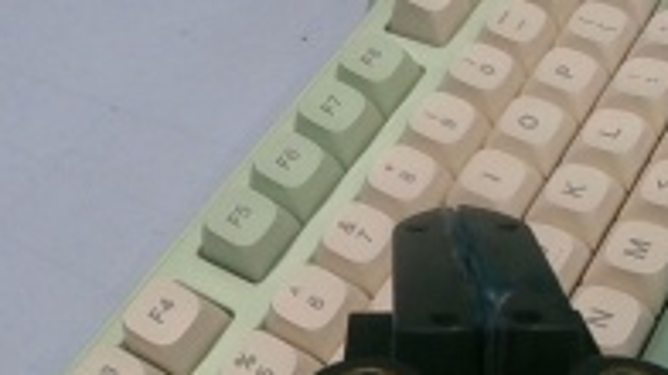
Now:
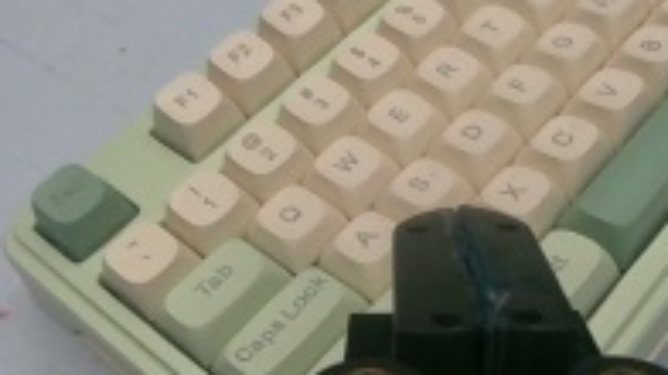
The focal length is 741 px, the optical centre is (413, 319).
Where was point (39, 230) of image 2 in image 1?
out of view
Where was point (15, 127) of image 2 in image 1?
out of view
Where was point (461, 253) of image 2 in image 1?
on the gripper
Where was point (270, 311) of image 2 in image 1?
out of view
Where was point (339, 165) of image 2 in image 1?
out of view
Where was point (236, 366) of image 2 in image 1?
out of view
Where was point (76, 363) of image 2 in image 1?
out of view
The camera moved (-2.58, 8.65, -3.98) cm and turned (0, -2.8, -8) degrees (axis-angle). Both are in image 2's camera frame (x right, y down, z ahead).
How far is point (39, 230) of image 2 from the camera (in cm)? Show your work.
Match in image 1: out of view, so can't triangulate
Estimated depth ≈ 17.8 cm
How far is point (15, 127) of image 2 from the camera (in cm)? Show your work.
Match in image 1: out of view, so can't triangulate
Estimated depth ≈ 25.4 cm
